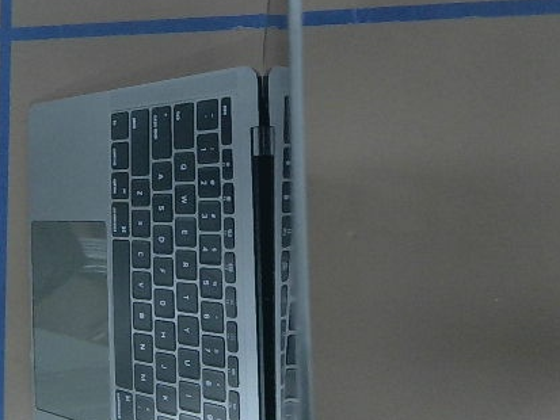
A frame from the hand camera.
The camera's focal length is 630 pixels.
the surface at 391,190 z-depth: 39.7 centimetres
the surface at 193,367 range from camera: 41.4 centimetres
line length the surface at 193,367 to the surface at 391,190: 17.2 centimetres
the surface at 532,41 observed depth: 37.9 centimetres
the surface at 256,369 z-depth: 39.1 centimetres
distance camera to the surface at 216,229: 40.3 centimetres
sensor-to-surface at 71,305 distance: 45.5 centimetres
the surface at 476,111 depth: 38.6 centimetres
